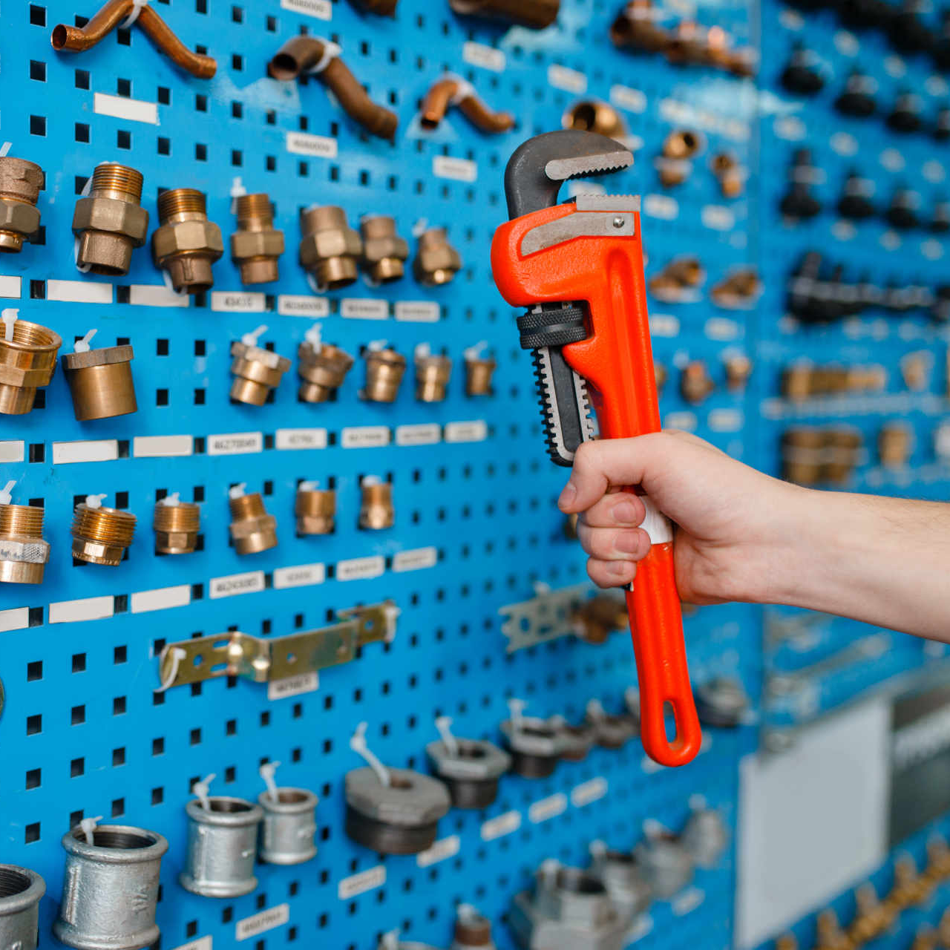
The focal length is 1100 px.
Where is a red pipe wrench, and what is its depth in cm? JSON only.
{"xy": [598, 373], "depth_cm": 59.9}
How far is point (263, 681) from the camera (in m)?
0.661
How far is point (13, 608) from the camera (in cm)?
57.4
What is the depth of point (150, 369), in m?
0.611
